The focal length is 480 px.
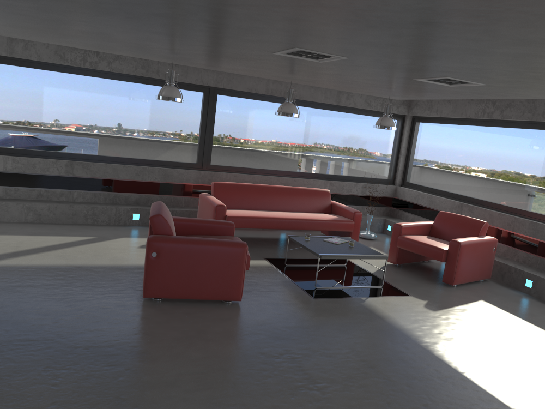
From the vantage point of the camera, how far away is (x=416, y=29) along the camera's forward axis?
316cm

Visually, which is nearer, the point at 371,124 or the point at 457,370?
the point at 457,370

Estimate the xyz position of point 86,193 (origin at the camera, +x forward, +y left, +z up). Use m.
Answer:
(7.99, 3.08, 0.18)

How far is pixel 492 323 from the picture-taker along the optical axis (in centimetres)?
552

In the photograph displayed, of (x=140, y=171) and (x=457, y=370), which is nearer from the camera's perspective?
(x=457, y=370)

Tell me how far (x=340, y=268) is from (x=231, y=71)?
11.0 feet

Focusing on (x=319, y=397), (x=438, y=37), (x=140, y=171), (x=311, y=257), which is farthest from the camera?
(x=140, y=171)

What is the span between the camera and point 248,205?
8.16 meters

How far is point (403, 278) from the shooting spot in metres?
6.88

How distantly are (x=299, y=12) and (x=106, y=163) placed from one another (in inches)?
230

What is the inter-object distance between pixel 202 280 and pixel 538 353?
3.46 metres

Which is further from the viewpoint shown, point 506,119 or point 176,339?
point 506,119

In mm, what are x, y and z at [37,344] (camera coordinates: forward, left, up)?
(3799, 1848, -1106)

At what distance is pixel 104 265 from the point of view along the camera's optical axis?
5890 millimetres

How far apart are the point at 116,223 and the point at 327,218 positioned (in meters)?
3.47

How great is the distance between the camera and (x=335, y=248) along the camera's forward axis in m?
6.37

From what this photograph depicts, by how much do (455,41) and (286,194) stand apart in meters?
5.27

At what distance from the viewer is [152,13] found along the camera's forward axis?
370 centimetres

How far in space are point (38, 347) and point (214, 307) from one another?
1.73 metres

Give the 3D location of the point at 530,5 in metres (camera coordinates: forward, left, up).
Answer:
(2.39, -1.27, 0.98)

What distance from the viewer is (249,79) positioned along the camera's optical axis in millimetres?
8666

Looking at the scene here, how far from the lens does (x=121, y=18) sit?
4056 mm

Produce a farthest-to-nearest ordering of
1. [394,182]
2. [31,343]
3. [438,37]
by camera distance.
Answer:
1. [394,182]
2. [31,343]
3. [438,37]
